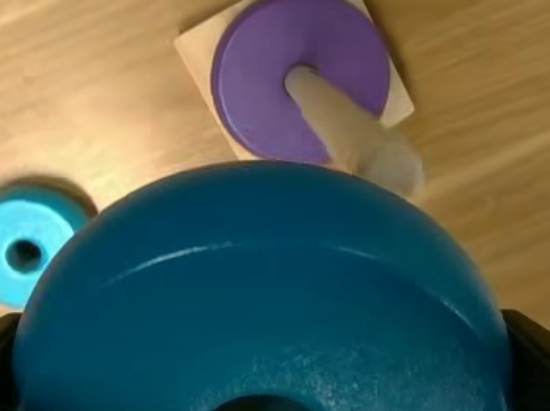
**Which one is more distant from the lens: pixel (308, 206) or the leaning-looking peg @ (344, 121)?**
The leaning-looking peg @ (344, 121), it's more distant.

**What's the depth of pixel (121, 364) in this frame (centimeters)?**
Maybe 7.5 cm.

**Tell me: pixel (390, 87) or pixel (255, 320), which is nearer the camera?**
The nearer one is pixel (255, 320).

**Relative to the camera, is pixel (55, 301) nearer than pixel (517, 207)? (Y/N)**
Y

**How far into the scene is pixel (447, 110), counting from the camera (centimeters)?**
It's about 30.7 cm away.

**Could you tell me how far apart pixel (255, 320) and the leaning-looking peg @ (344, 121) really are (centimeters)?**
9.0 cm

